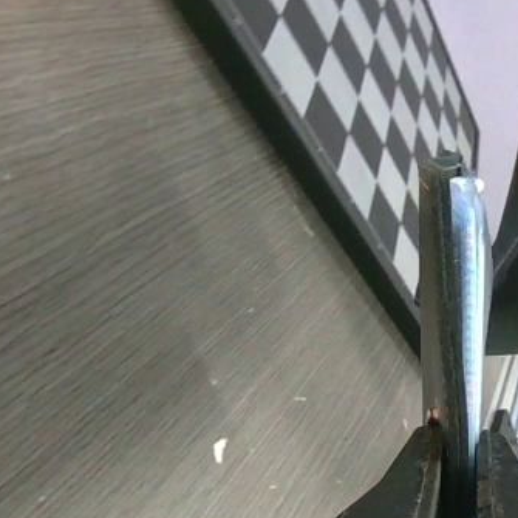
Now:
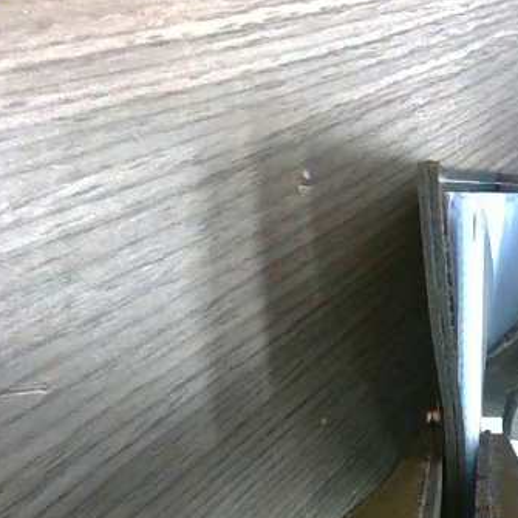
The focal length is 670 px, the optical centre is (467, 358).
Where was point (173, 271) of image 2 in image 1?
out of view
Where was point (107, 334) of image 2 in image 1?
out of view
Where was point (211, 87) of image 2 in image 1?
out of view
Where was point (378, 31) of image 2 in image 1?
out of view
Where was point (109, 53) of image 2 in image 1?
out of view
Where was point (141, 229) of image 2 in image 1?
out of view
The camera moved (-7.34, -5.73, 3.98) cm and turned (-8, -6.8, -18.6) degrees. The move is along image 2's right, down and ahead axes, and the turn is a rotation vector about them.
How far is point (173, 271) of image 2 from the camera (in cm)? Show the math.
Match in image 1: out of view, so can't triangulate
Estimated depth: about 10.5 cm
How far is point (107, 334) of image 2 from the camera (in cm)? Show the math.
Match in image 1: out of view, so can't triangulate
Estimated depth: about 9.7 cm
